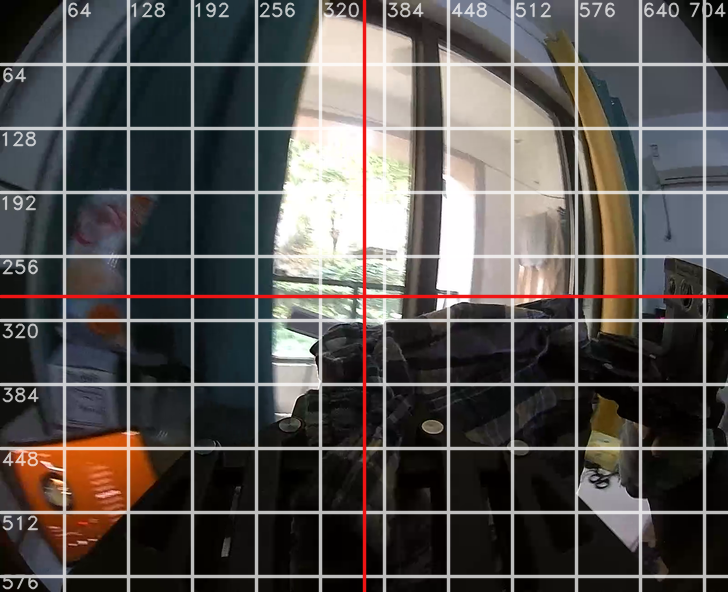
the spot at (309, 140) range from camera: 24 inches.
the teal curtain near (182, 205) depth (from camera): 16 inches.
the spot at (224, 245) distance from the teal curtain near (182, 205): 5 inches.
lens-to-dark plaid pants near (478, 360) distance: 5 inches.
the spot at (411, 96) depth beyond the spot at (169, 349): 9 inches.
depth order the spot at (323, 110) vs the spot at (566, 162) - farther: The spot at (566, 162).
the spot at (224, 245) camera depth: 16 inches.
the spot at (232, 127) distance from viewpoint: 14 inches.
